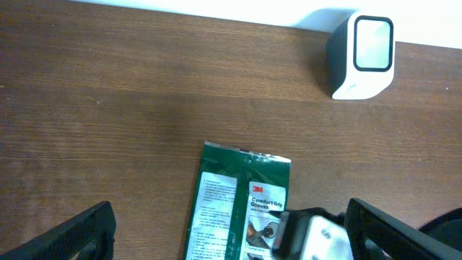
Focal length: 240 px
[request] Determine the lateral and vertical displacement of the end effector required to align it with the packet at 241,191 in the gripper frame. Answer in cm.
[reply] 1.4 to the right and 15.8 down
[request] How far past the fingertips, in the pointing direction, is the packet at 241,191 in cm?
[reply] 19.9
